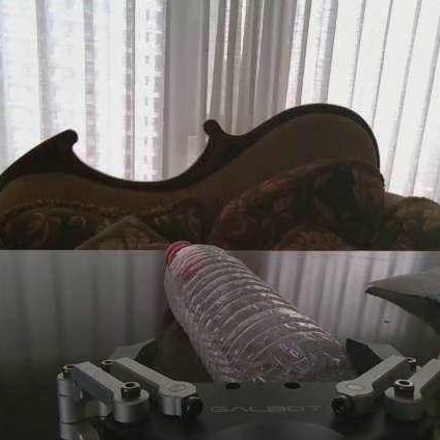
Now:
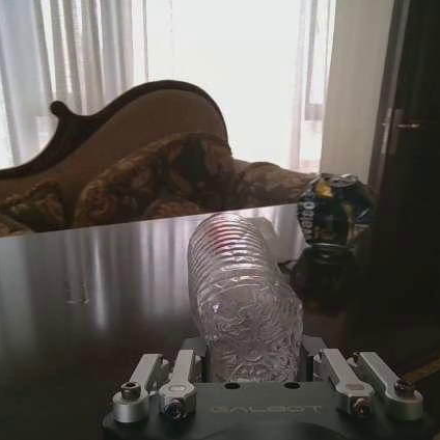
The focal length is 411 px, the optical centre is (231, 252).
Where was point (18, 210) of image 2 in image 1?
[160, 221]
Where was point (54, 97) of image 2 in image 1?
[207, 117]
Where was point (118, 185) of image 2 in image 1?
[258, 207]
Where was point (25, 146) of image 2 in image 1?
[174, 162]
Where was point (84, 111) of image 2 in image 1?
[234, 132]
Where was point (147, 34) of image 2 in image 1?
[305, 60]
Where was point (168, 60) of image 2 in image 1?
[322, 86]
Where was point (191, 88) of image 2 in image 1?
[346, 113]
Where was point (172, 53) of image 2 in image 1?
[328, 79]
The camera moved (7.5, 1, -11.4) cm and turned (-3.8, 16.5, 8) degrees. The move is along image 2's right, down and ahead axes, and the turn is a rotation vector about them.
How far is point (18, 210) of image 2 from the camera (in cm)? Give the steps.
In image 1: (160, 221)
Lens distortion: small
Without the rotation = (160, 221) rotated by (3.8, -16.5, -8) degrees = (21, 209)
Shift in x = 21 − 18 = 3 px, too small to triangulate
Depth ≈ 146.5 cm
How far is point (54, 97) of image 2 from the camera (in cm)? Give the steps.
In image 1: (207, 117)
Lens distortion: small
Without the rotation = (207, 117) rotated by (3.8, -16.5, -8) degrees = (58, 89)
Shift in y = 89 − 97 = -8 px, too small to triangulate
Depth ≈ 214.5 cm
